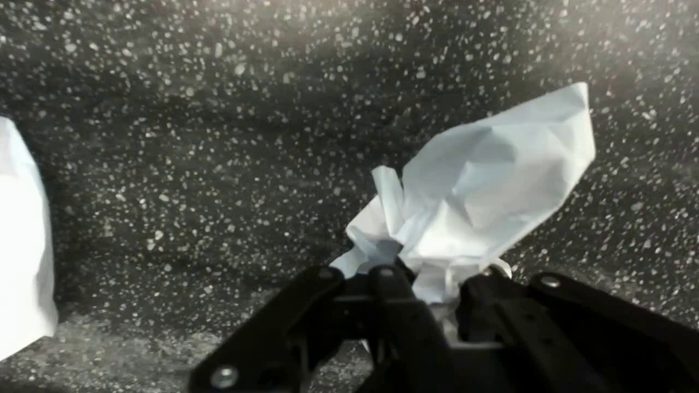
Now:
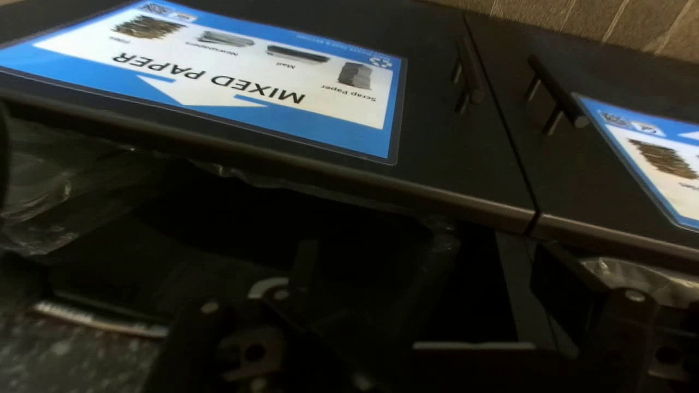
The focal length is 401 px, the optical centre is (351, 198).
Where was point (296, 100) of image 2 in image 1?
out of view
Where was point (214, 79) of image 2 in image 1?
out of view
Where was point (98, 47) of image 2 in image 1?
out of view
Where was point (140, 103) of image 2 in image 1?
out of view
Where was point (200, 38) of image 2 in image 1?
out of view
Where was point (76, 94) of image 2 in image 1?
out of view
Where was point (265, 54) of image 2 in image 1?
out of view
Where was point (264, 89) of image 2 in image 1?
out of view
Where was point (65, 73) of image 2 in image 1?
out of view
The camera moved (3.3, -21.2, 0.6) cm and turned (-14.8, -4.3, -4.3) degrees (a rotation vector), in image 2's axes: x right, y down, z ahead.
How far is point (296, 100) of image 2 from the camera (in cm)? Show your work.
In image 1: out of view, so can't triangulate
Estimated depth ≈ 30.4 cm
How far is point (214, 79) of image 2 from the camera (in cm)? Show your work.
In image 1: out of view, so can't triangulate
Estimated depth ≈ 30.4 cm
